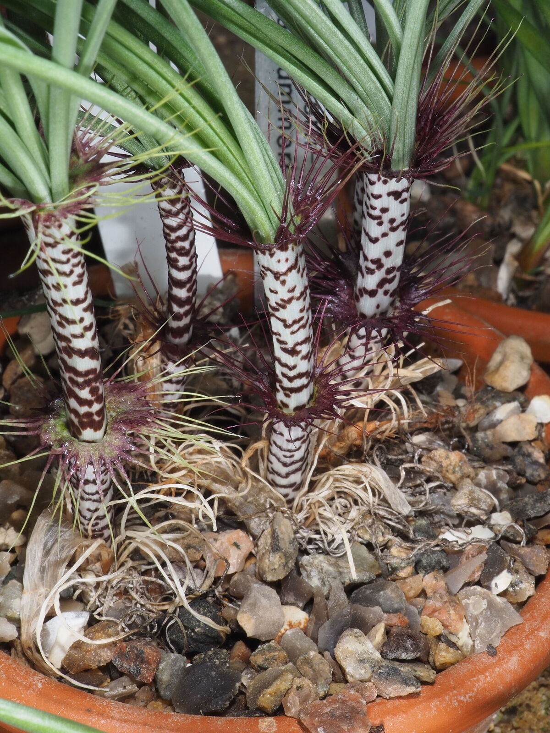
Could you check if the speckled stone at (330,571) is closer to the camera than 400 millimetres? Yes.
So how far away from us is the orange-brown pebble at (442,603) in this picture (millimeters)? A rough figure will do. About 227 millimetres.
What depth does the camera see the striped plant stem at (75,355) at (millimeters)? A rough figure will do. About 198 millimetres.
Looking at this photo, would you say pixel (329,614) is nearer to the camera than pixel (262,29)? No.
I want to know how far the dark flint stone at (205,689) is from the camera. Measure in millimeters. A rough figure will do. About 211 millimetres.
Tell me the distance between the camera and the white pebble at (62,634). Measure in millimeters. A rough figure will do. About 218 millimetres.
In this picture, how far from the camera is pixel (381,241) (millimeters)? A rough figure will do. About 222 millimetres.
